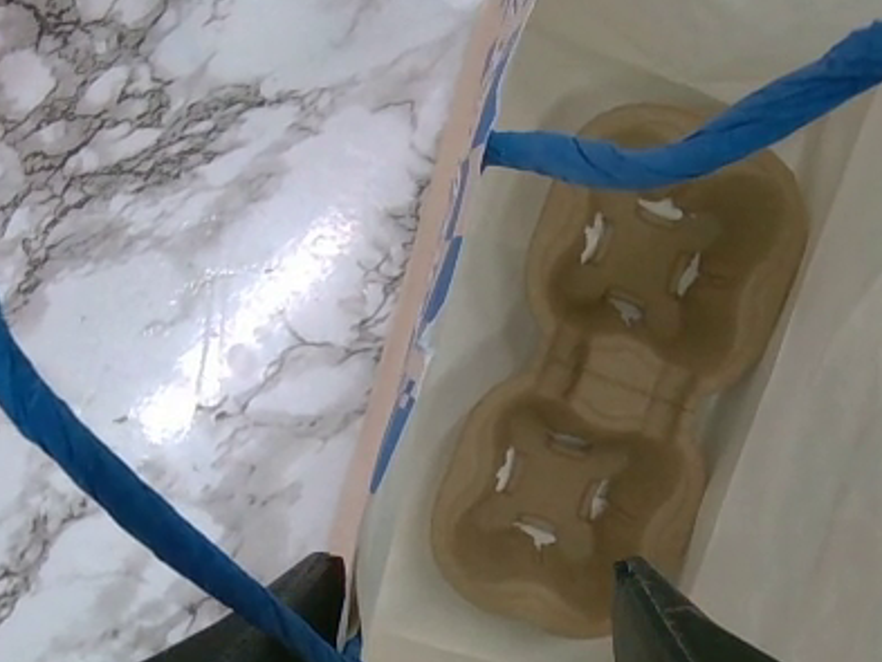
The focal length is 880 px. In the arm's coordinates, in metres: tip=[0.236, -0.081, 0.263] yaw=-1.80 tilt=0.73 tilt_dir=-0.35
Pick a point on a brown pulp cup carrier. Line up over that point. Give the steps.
Brown pulp cup carrier: at (658, 290)
Where the gripper would land: (438, 424)
Error right in the image ≈ 0.094 m
Error up in the image ≈ 0.058 m
Image right, in the arm's axes = (cos(yaw), sin(yaw)) = (cos(-1.80), sin(-1.80)) = (-0.227, -0.974)
Image up, in the arm's axes = (-sin(yaw), cos(yaw)) = (0.974, -0.227)
Move = error right · image right + error up · image up = 0.094 · (-0.227, -0.974) + 0.058 · (0.974, -0.227) = (0.035, -0.105) m
New position = tip + move = (0.236, -0.081) + (0.035, -0.105) = (0.271, -0.186) m
Length of the move = √(0.035² + (-0.105)²) = 0.111 m
Lined up before the move (within 0.02 m)? 0.111 ≥ 0.02, so no
